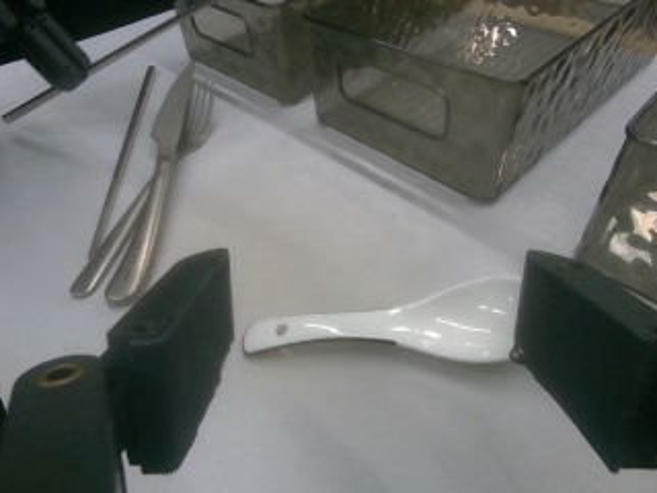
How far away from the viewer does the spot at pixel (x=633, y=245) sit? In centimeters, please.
19.8 cm
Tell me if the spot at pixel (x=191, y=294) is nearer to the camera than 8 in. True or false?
true
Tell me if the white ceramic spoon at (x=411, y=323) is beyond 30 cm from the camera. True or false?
false
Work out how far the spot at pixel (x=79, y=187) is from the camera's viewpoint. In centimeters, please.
30.3 cm
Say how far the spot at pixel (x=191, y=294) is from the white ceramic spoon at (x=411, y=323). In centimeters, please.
14.8 cm
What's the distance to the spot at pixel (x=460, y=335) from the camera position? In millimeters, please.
204 mm
